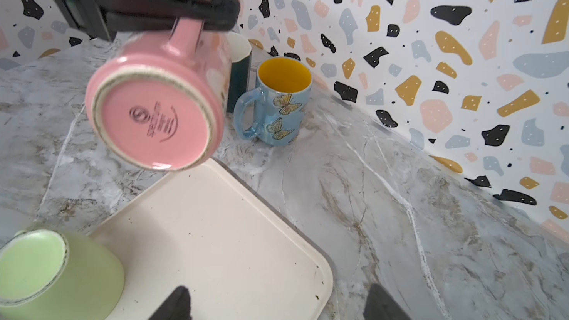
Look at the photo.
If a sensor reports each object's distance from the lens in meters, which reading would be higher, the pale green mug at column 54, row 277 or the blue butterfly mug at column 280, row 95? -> the blue butterfly mug
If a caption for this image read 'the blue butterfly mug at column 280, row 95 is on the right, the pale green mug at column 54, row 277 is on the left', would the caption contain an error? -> no
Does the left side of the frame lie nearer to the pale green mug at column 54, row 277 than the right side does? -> yes
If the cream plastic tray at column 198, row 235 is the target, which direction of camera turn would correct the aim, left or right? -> left
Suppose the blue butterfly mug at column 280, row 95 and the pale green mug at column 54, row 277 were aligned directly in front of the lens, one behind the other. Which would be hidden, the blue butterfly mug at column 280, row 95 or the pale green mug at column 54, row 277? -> the blue butterfly mug
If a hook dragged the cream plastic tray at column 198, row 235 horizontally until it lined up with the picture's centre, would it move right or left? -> right
